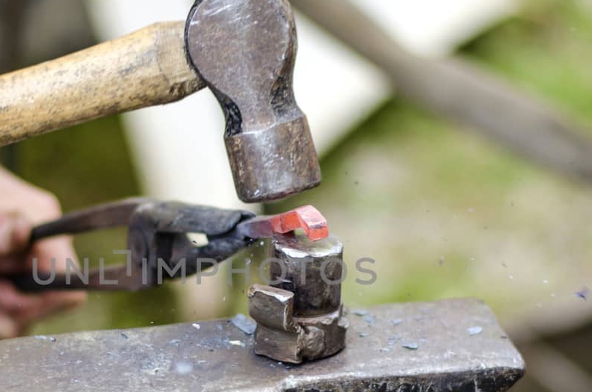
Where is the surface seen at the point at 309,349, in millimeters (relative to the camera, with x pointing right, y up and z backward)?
(13, -148, -1009)

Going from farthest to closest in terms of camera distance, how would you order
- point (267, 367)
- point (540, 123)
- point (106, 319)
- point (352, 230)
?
point (352, 230) > point (106, 319) > point (540, 123) > point (267, 367)

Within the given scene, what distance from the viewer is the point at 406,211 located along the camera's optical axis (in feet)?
13.9

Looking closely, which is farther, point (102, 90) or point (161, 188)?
point (161, 188)

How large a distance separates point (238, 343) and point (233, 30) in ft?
1.03

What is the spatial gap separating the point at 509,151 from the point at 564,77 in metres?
2.53

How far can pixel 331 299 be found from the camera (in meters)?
1.02

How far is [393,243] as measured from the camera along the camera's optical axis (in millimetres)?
3982

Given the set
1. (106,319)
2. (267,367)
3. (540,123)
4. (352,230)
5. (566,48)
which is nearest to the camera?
(267,367)

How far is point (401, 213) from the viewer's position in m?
4.20

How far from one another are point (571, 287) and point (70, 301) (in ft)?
8.23

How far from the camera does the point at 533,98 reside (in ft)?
8.71

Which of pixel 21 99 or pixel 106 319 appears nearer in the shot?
pixel 21 99

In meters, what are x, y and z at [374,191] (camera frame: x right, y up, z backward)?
(0.32, 0.02, -4.34)

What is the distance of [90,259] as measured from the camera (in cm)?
171

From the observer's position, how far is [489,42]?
17.4 feet

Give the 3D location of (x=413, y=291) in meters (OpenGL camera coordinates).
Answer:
(0.41, -0.33, -3.67)

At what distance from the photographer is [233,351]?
1.05 m

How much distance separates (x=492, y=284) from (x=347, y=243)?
1.86 feet

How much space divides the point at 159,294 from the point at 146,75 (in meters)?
2.57

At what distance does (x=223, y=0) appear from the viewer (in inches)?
40.7

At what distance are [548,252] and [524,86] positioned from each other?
48.0 inches

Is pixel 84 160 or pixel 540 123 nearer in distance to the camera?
pixel 540 123
